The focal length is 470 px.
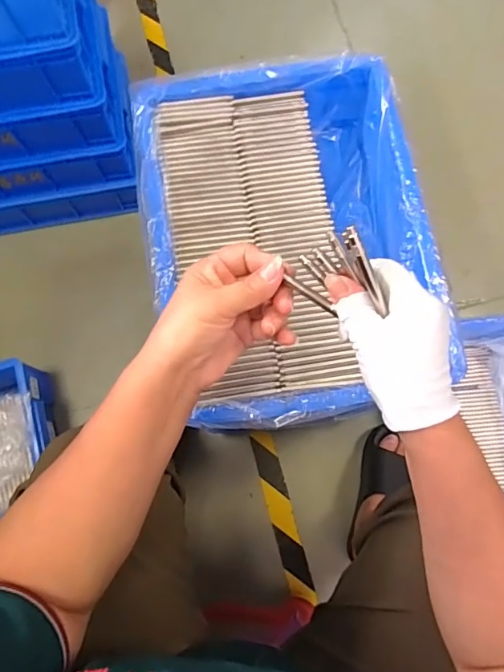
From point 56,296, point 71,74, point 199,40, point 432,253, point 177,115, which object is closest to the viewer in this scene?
point 432,253

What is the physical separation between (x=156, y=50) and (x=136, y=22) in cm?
7.4

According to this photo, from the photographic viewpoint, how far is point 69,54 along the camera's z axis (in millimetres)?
598

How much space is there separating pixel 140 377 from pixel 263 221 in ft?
0.930

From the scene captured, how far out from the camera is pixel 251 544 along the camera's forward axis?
81.2 centimetres

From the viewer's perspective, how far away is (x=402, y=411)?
0.318m

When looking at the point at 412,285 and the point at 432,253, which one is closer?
the point at 412,285

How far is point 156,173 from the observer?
0.524 metres

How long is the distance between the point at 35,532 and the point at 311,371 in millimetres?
293

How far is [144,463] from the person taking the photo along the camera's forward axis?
343 mm

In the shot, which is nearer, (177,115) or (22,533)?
(22,533)

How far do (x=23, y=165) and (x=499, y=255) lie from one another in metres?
0.903

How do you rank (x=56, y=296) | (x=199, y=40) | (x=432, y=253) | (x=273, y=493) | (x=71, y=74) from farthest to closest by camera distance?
(x=199, y=40)
(x=56, y=296)
(x=273, y=493)
(x=71, y=74)
(x=432, y=253)

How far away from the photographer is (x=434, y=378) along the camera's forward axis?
31.3 cm

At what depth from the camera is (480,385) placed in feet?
2.864

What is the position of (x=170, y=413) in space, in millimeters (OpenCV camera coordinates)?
(-61, 58, 347)

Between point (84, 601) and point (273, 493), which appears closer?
point (84, 601)

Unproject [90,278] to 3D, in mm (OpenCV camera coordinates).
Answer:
(-333, -118, 957)

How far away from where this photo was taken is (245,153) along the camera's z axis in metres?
0.557

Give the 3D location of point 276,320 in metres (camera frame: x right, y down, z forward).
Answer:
(0.018, -0.011, 0.341)

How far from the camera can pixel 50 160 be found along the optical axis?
2.598 ft

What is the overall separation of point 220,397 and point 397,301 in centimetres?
22.5

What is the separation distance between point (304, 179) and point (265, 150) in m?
0.059
